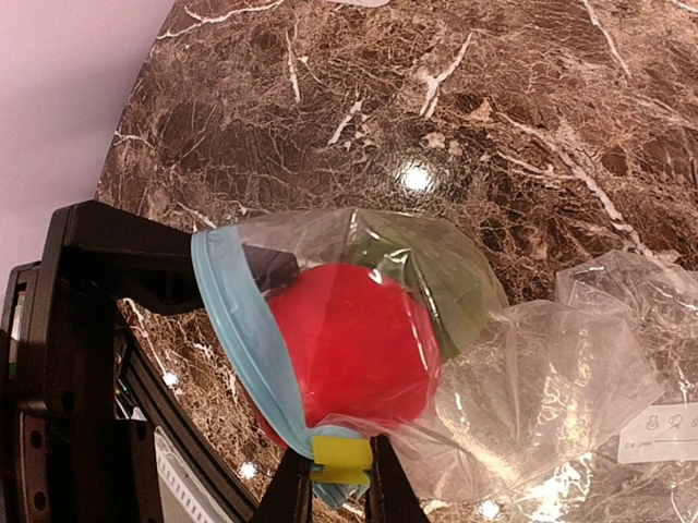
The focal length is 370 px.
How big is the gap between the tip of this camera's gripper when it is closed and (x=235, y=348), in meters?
0.042

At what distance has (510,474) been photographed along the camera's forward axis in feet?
0.594

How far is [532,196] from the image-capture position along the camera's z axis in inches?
7.37

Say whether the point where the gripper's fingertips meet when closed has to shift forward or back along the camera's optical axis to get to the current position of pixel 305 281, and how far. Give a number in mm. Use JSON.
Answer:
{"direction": "forward", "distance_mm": 30}

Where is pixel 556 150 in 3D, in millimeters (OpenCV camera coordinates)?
(122, -63, 179)

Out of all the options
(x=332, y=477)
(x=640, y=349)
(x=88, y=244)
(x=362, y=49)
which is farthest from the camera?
(x=362, y=49)

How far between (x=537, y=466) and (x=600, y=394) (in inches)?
2.19

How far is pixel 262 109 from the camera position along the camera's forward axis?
0.305 metres

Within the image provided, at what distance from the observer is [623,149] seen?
0.158 meters

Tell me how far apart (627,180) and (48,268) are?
0.846 ft

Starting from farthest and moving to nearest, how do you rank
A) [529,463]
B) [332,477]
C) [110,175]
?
[110,175] → [529,463] → [332,477]

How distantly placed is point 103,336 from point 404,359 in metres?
0.107

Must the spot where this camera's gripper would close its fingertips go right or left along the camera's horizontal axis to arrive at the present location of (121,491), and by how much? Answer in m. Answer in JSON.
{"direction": "left", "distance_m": 0.081}

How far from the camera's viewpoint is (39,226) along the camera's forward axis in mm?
493

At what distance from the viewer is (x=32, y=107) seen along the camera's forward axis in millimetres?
387

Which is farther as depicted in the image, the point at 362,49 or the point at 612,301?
the point at 362,49

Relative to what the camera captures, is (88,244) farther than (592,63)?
No

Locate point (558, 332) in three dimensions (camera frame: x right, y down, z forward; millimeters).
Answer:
(118, 38, 175)

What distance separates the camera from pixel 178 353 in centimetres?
35.4

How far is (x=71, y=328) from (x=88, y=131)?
537 millimetres

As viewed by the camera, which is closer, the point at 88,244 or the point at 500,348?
the point at 88,244

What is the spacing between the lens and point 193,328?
1.117 feet

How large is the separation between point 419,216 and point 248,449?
24.3 centimetres

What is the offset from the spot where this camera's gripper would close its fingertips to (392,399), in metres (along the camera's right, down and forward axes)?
(0.017, -0.006, 0.025)

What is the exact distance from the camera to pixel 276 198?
288 millimetres

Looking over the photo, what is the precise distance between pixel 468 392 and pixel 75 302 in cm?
19.6

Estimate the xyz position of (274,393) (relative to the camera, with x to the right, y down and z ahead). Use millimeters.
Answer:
(-15, 30, 80)
